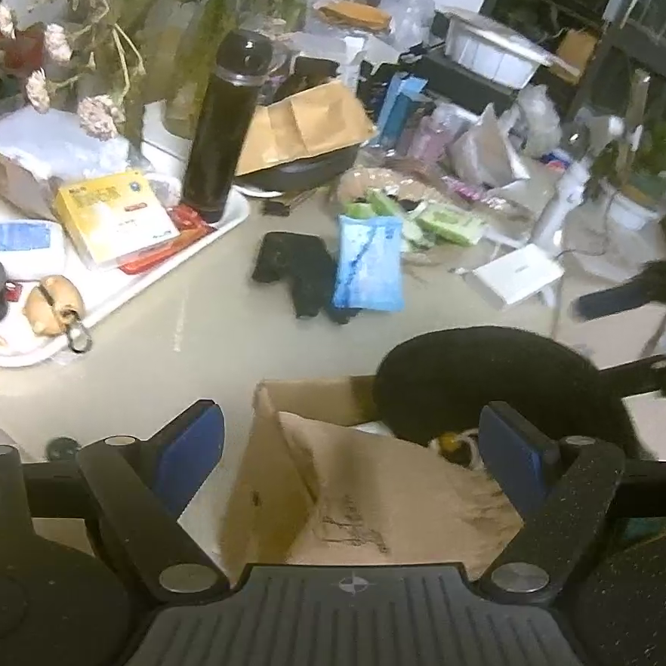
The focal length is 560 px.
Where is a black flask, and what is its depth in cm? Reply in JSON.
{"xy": [226, 127], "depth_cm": 60.2}
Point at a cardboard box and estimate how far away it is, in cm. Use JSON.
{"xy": [282, 475], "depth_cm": 26.3}
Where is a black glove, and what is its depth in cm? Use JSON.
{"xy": [301, 275], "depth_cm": 63.2}
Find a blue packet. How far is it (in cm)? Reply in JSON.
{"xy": [369, 263], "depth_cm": 64.3}
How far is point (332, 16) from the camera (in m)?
1.062
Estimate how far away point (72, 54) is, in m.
0.290
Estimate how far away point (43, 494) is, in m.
0.078
